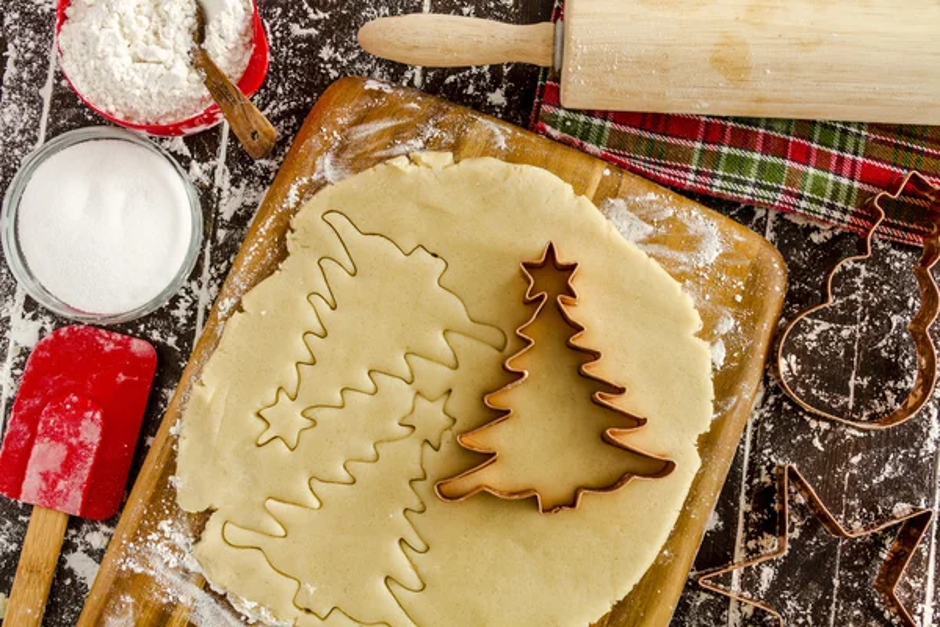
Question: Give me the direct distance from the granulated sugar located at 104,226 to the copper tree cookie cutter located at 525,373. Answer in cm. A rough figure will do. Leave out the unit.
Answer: 21

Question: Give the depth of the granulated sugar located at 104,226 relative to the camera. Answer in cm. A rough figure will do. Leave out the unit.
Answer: 57

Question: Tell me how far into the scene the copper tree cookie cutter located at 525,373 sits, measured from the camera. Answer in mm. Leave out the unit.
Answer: 543

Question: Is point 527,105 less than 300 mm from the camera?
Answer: No

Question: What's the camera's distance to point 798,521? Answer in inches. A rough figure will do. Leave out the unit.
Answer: 23

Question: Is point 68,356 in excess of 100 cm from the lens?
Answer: No

